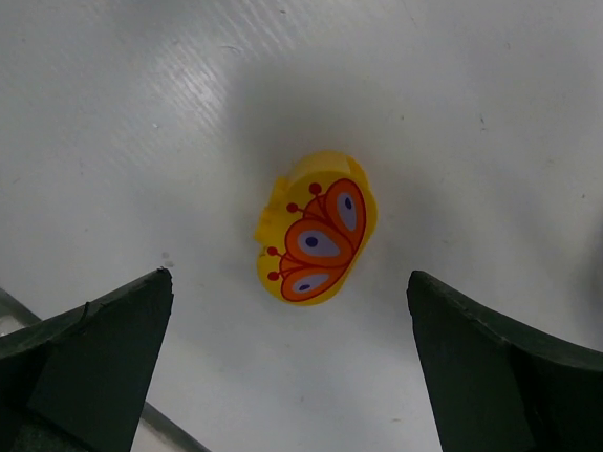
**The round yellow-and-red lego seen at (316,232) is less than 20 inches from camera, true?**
yes

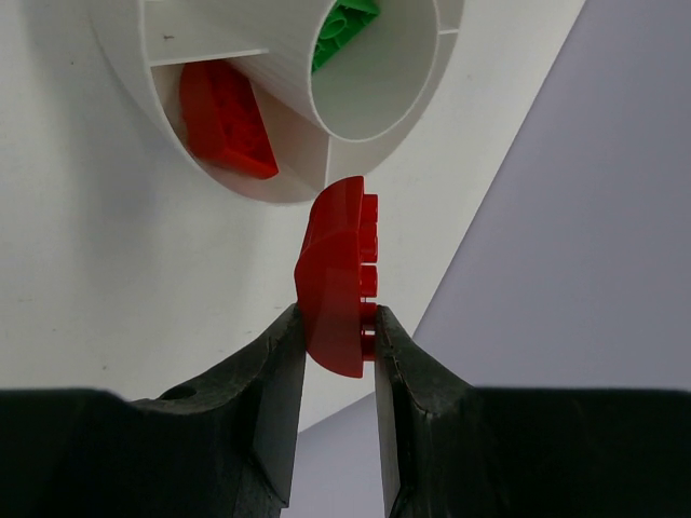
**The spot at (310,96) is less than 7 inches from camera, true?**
yes

